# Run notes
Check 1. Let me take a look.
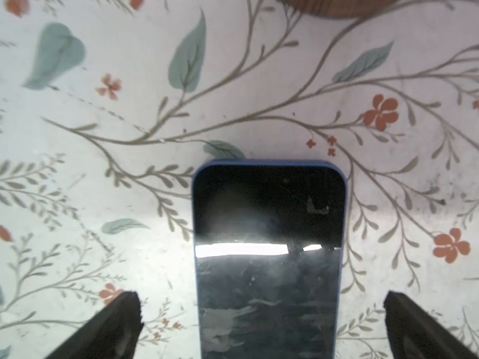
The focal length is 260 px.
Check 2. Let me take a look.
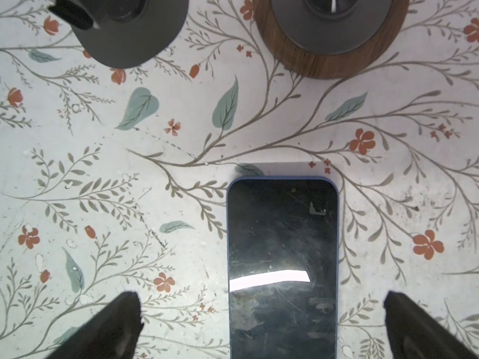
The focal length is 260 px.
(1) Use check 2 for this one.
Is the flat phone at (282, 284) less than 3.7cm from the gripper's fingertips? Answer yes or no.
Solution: No
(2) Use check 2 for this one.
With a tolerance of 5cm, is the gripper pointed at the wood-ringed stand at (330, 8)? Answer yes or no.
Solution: No
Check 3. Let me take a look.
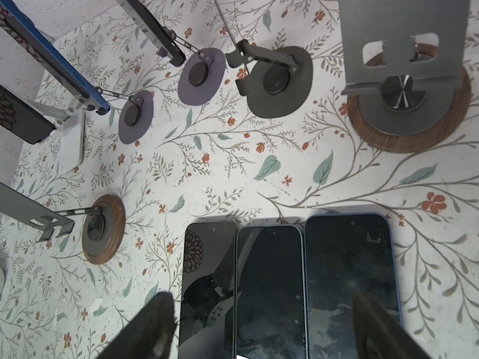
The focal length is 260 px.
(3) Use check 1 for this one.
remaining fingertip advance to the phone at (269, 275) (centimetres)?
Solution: Approx. 2.8cm.
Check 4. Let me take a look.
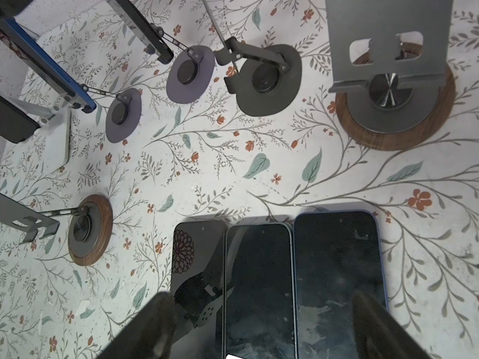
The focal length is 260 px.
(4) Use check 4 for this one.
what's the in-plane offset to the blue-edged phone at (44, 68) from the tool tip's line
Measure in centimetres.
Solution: It needs 25.9cm left and 4.5cm up.
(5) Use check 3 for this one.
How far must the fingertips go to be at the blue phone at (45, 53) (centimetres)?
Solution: I'd put it at 35.6cm.
